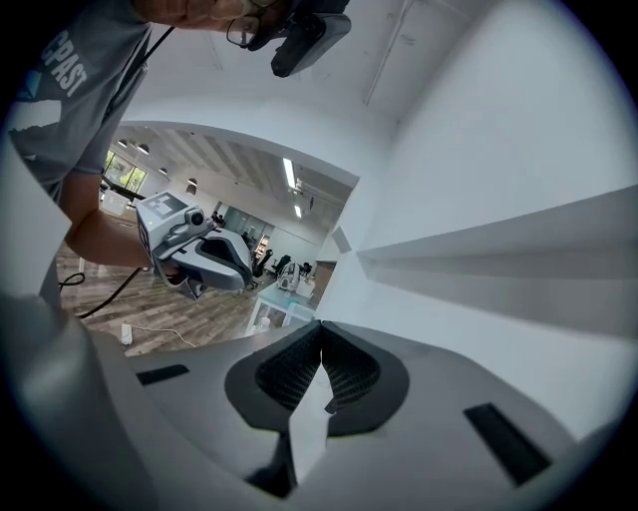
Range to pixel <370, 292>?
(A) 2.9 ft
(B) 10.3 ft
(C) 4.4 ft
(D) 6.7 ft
A
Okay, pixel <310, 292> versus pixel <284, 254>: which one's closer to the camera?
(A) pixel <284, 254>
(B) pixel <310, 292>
B
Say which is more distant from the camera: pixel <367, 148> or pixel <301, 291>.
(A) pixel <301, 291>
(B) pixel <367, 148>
A
